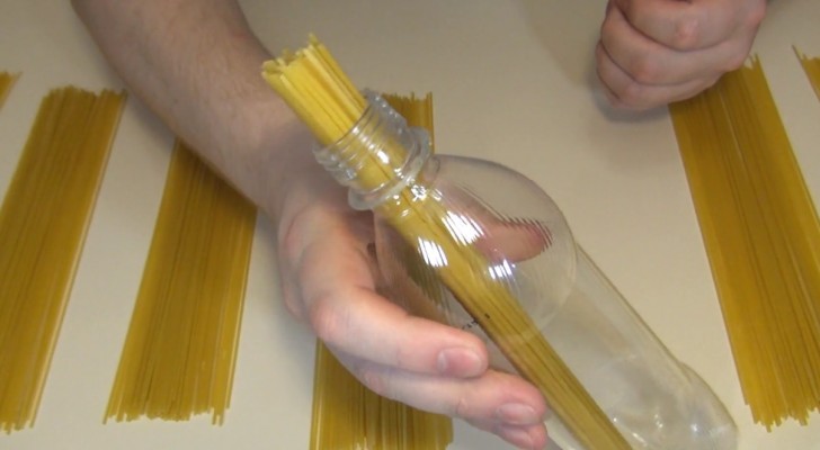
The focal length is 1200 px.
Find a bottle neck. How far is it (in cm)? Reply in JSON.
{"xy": [376, 155], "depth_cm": 38.7}
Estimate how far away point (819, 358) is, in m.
0.503
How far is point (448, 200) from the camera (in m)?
0.415
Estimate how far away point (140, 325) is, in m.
0.547
